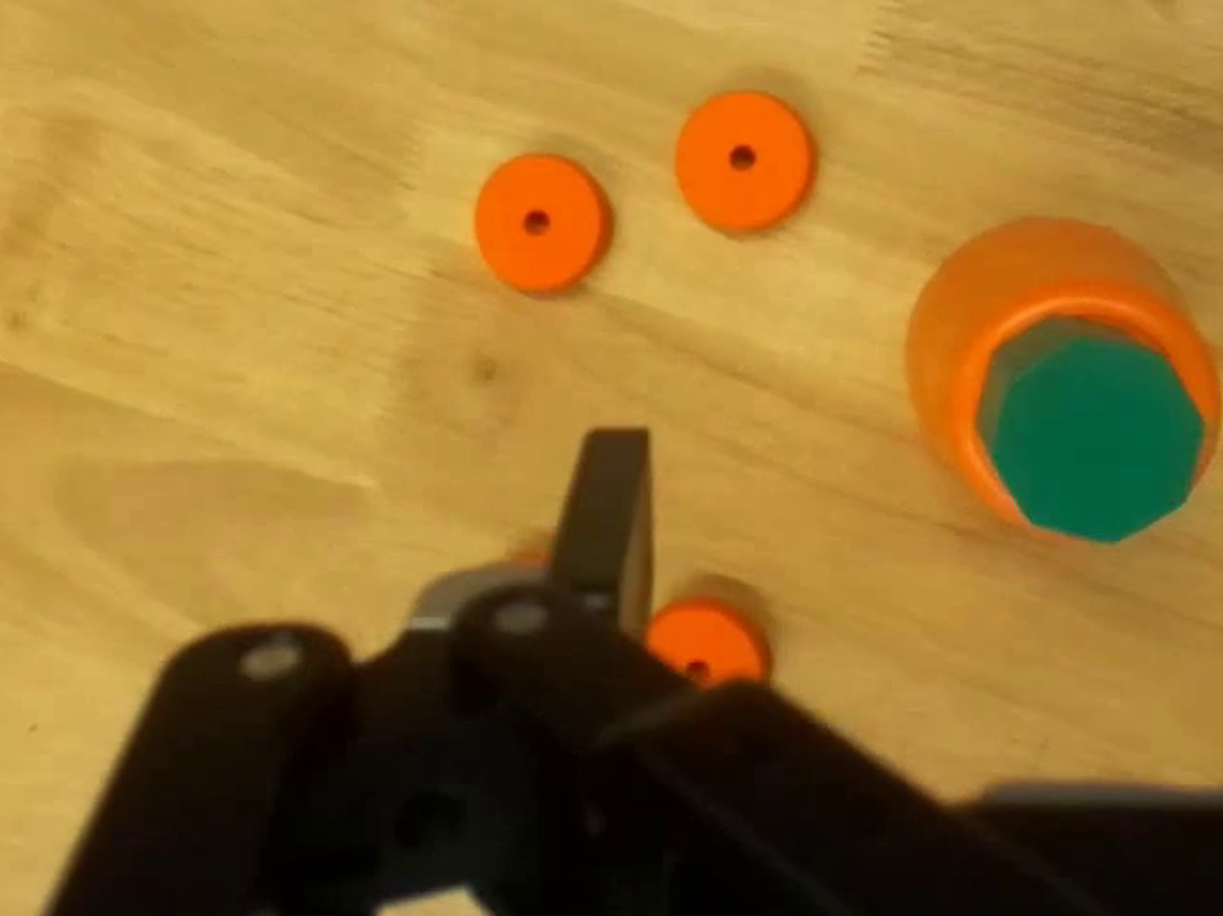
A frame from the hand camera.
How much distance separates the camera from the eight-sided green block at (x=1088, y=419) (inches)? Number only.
10.8
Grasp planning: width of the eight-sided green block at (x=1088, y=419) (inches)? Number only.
1.6
